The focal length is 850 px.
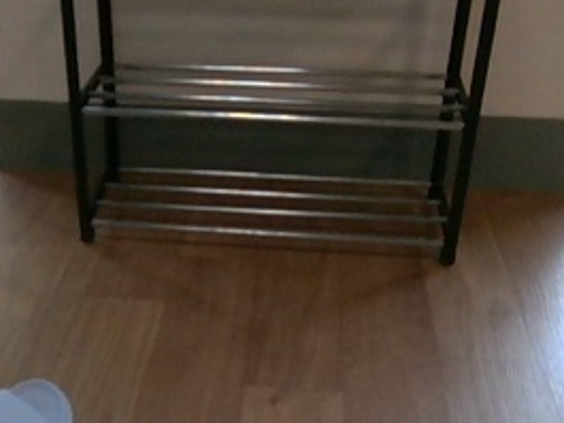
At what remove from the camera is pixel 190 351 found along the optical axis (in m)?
0.938

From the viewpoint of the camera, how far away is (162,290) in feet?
3.437

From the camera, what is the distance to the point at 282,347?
95.9 cm

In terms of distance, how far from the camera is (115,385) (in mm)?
878

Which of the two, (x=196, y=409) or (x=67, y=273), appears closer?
(x=196, y=409)

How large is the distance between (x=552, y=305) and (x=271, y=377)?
384mm

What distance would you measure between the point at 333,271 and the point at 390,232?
5.77 inches

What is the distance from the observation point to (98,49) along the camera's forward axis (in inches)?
48.01

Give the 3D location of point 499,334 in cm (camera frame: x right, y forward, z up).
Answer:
(25.0, 101.0, -14.5)

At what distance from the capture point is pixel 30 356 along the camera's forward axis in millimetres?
912

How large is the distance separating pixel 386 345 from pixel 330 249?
22.4 cm

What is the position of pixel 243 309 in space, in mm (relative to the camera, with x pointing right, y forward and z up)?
(-47, 1025, -119)

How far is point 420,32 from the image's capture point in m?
1.226

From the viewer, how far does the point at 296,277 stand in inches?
43.31

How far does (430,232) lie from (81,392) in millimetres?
581

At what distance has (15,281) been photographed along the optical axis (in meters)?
1.045

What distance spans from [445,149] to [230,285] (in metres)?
0.425

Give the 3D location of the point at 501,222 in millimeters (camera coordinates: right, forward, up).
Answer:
(312, 1269, -18)

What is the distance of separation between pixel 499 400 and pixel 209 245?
1.455ft
